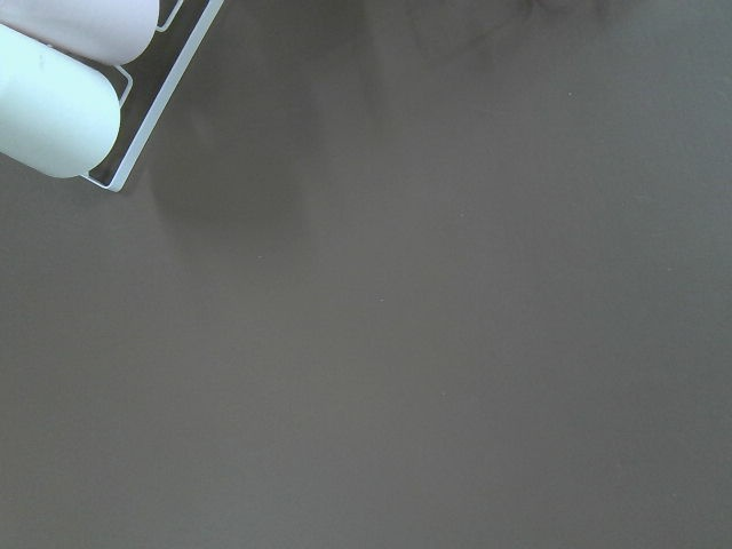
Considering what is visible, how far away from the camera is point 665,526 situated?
36.7cm

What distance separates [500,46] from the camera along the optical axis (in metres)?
0.39

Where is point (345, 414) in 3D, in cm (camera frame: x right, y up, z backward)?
(-1.5, -10.2, -39.5)

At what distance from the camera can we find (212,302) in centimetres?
41.0

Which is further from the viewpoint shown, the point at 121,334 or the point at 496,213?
the point at 121,334

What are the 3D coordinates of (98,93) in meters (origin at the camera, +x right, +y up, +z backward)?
(-0.163, 0.112, -0.324)

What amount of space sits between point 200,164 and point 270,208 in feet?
0.22

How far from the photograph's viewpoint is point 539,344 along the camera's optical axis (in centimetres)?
38.1

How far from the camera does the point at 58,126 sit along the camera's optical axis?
1.010 feet

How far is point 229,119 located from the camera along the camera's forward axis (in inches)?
16.32

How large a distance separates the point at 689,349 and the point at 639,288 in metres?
0.05

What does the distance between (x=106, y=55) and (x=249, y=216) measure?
0.14m

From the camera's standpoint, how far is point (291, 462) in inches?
15.67

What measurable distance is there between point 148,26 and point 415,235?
0.732 ft

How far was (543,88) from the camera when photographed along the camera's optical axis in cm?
38.8

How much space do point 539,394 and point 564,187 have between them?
0.491 ft

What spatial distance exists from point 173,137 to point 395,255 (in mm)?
199

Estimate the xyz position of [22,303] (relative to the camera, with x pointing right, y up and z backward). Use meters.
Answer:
(-0.278, -0.021, -0.428)

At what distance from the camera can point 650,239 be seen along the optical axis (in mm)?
375

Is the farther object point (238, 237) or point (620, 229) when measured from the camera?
point (238, 237)
